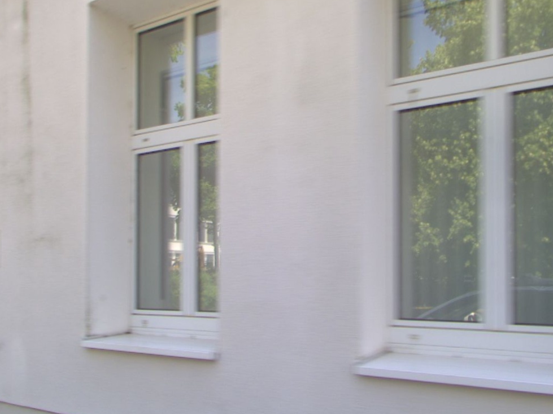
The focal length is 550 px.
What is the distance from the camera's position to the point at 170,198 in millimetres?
4640

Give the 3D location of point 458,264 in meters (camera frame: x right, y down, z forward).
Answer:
(1.10, 0.34, 3.35)

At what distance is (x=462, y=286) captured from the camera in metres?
3.31

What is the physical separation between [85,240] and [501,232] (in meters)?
2.68

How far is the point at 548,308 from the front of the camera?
3.05 m

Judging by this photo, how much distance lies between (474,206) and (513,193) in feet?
2.03

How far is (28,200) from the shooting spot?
4.23m

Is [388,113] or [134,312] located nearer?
[388,113]

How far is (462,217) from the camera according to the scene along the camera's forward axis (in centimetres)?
336

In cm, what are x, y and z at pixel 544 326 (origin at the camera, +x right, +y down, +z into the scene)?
(148, 64, 303)

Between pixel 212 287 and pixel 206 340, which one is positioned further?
pixel 212 287

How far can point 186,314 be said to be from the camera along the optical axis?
4.46m

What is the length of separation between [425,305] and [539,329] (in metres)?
0.87

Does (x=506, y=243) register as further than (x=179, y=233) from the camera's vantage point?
No

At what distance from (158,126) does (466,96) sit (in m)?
2.53

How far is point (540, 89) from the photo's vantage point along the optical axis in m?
2.78

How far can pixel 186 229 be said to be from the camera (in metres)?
4.54

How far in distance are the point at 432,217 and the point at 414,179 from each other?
0.27 metres

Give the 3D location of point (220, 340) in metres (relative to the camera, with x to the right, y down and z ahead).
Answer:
(-0.38, 0.86, 3.63)

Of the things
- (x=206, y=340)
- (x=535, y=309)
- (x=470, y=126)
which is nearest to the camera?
(x=535, y=309)

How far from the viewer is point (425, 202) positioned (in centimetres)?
349

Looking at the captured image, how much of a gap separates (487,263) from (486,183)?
1.31 ft

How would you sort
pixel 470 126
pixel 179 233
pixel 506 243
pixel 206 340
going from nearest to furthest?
pixel 506 243
pixel 470 126
pixel 206 340
pixel 179 233
